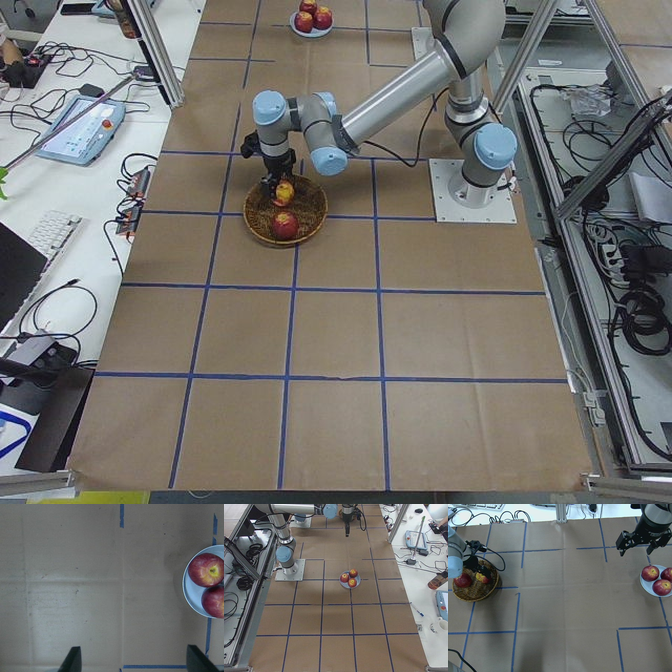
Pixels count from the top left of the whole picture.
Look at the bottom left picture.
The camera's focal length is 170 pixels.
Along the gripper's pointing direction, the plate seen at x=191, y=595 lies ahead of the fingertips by 28.8 centimeters.
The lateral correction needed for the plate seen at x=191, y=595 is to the right.
